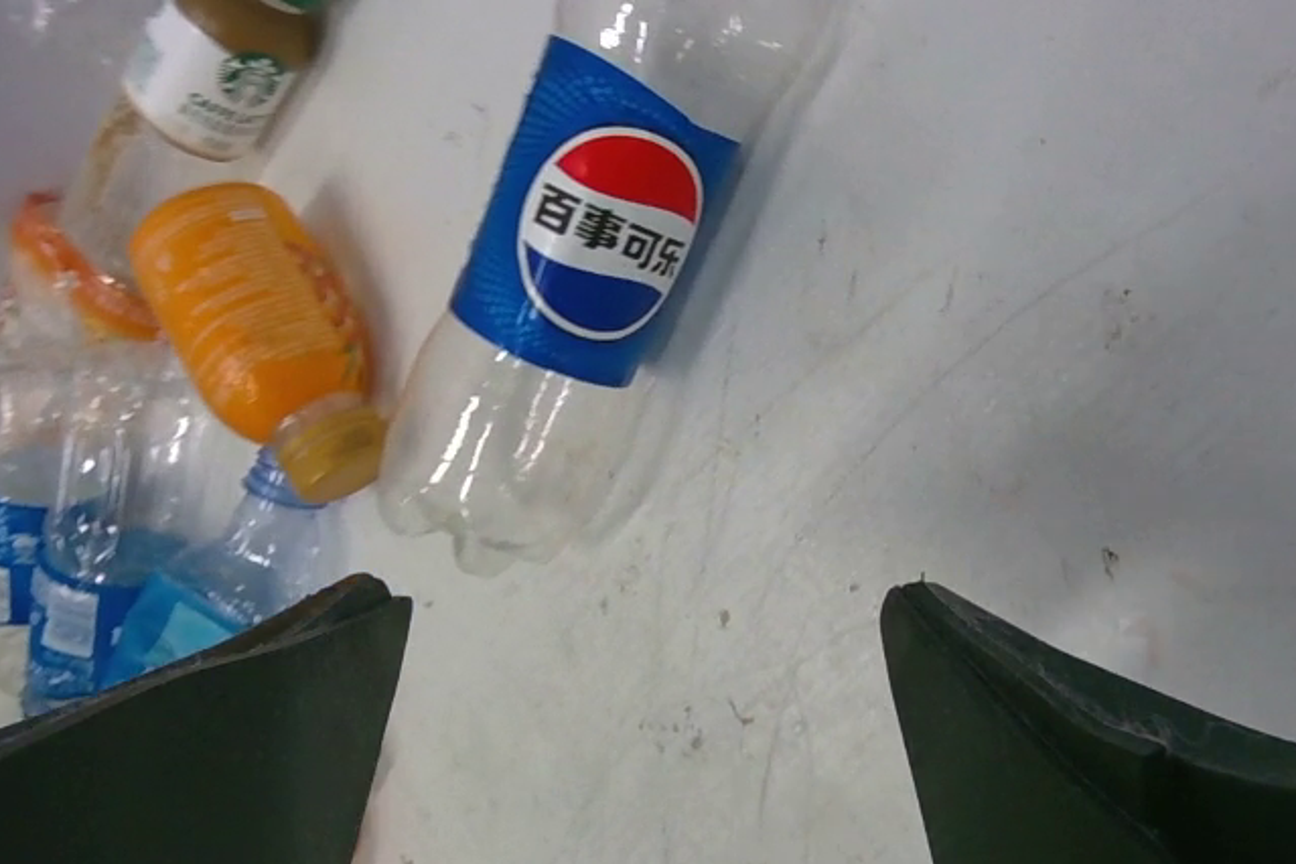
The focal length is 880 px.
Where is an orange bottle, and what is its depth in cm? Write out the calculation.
Location: (238, 278)
Edge pixels: (186, 193), (359, 488)
Size in pixels = √((359 − 186)² + (488 − 193)²) = 342 px
Physical size ≈ 12.2 cm
Distance from the camera = focal length × physical size ÷ size in pixels = 880 × 12.2 ÷ 342 = 31.4 cm
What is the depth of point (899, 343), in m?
0.226
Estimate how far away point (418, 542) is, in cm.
33.6
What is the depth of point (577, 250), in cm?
21.8
